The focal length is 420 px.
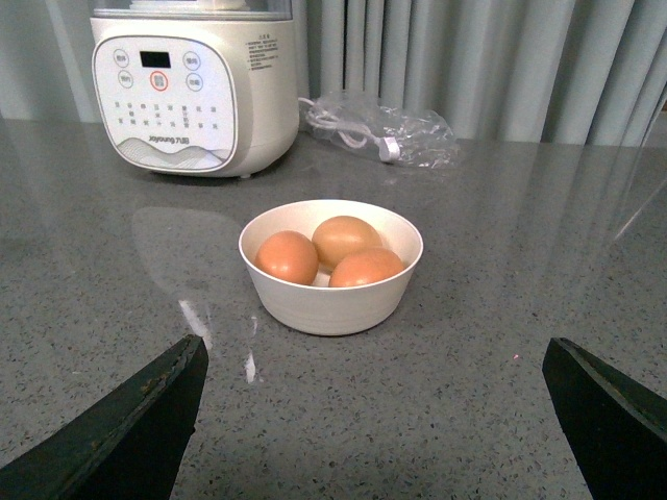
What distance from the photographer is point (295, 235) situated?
0.285 meters

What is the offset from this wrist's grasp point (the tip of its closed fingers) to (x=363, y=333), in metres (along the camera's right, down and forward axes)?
(0.010, 0.027, 0.161)

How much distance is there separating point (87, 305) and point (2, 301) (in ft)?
0.200

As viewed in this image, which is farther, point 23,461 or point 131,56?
point 131,56

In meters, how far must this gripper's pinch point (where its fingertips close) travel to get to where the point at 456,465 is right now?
0.121

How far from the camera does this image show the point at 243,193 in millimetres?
458

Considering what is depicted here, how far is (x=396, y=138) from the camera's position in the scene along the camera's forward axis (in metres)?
0.541

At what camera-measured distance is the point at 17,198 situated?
17.22 inches

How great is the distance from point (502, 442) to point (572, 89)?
2.083 ft

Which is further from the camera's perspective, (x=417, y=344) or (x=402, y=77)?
(x=402, y=77)

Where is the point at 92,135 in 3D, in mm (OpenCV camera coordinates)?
(-392, -193, 664)

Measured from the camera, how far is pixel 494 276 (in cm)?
32.2

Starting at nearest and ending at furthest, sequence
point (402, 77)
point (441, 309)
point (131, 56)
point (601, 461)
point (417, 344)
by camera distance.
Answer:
point (601, 461) → point (417, 344) → point (441, 309) → point (131, 56) → point (402, 77)

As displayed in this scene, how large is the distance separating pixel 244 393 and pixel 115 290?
143 mm

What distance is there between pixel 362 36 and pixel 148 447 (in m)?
0.645

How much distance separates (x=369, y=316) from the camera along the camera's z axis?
248 mm

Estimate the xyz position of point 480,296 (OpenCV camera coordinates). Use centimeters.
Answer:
(10.5, 3.0, 29.8)

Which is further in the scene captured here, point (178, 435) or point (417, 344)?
point (417, 344)

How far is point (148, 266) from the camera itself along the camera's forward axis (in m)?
0.326

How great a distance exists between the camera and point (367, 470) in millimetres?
183

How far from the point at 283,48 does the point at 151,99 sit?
0.152 m

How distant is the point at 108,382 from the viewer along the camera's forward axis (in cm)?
22.3

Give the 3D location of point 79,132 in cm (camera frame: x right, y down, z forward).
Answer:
(-42.3, -20.4, 68.2)

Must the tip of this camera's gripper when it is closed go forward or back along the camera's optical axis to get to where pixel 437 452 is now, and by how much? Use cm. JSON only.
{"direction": "forward", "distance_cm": 9.1}

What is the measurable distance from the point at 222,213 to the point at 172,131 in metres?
0.103

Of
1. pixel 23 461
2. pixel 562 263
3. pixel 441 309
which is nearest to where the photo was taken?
pixel 23 461

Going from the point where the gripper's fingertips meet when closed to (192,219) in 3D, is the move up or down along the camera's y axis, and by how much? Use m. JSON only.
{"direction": "up", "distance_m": 0.057}
